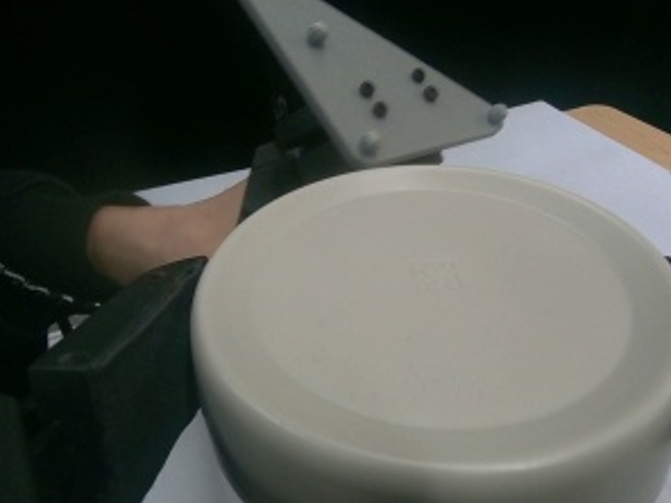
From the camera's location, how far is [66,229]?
0.870 ft

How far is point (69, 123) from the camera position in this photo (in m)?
0.56

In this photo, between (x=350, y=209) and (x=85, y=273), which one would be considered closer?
(x=350, y=209)

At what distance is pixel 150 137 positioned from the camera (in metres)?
0.60

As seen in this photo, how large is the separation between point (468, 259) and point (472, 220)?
0.01 meters

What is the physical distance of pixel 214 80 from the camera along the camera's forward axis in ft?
1.95

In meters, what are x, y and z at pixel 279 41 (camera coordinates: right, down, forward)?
(-0.015, -0.057, 0.136)

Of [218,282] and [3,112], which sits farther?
[3,112]

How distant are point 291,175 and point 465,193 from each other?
0.09m

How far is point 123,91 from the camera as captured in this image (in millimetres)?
567

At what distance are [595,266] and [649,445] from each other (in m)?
0.03

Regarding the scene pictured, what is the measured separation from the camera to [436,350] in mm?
68

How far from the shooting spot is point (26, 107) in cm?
54.1

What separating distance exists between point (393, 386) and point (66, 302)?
0.26 metres

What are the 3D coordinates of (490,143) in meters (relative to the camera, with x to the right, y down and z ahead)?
(0.167, -0.115, 0.513)

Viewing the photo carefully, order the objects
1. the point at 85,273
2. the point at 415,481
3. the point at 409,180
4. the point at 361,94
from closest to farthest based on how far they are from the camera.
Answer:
the point at 415,481, the point at 409,180, the point at 361,94, the point at 85,273

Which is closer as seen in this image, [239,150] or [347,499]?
[347,499]

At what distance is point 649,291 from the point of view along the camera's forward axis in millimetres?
73

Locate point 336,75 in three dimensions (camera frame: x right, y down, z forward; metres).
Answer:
(0.001, -0.050, 0.141)

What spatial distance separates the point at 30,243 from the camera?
26.7 centimetres

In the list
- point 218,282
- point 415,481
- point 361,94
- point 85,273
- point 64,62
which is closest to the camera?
point 415,481

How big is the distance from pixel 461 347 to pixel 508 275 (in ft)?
0.06
